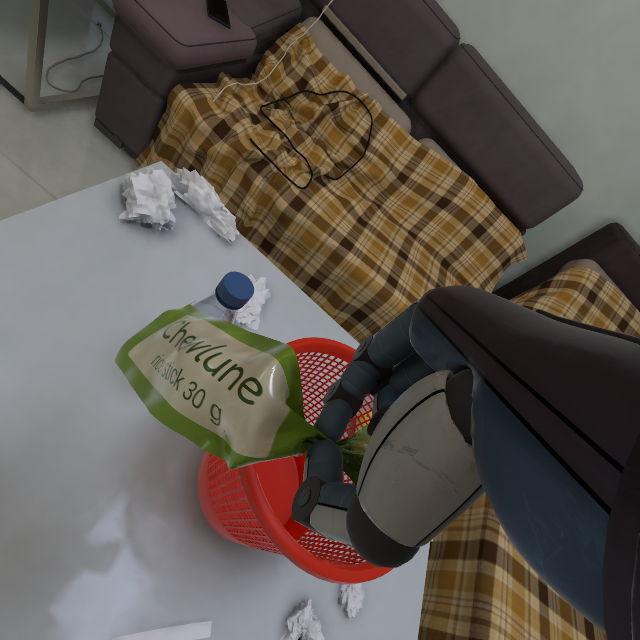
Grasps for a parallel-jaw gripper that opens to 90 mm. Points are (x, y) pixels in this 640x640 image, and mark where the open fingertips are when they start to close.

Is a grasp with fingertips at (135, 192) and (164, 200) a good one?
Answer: No

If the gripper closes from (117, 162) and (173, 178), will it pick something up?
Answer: No

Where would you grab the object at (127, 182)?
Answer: [[121, 188], [177, 204]]

